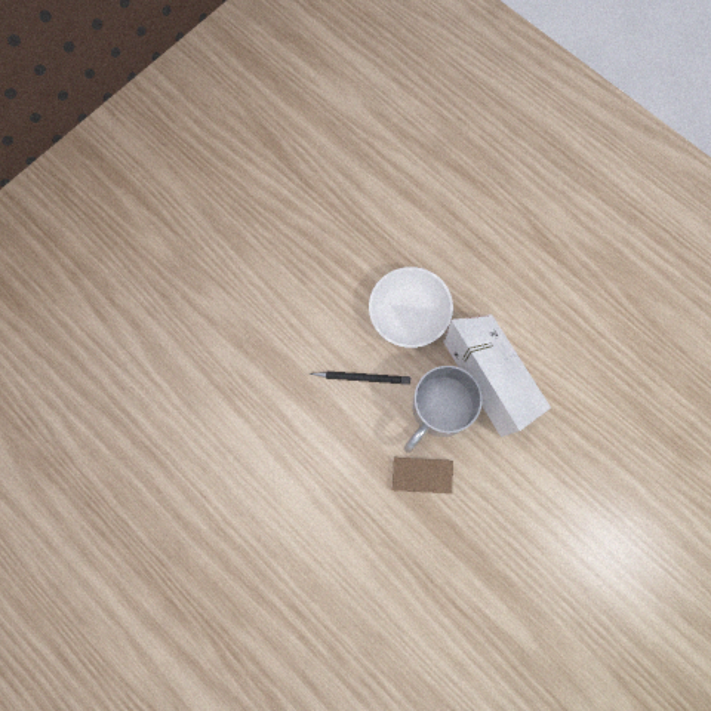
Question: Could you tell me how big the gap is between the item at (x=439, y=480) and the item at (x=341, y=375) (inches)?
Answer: Approximately 3.4 inches

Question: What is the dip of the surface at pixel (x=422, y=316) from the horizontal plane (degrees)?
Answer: Approximately 2°

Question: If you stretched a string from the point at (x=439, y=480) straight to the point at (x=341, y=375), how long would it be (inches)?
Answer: Approximately 6.5 inches

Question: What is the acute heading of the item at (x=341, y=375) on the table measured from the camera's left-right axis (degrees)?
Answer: Approximately 5°

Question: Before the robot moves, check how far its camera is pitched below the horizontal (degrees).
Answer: Approximately 77°

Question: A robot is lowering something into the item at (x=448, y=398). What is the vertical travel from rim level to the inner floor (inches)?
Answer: Approximately 2.3 inches

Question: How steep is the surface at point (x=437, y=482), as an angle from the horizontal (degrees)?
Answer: Approximately 0°

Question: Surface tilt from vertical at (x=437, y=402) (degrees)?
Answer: Approximately 90°

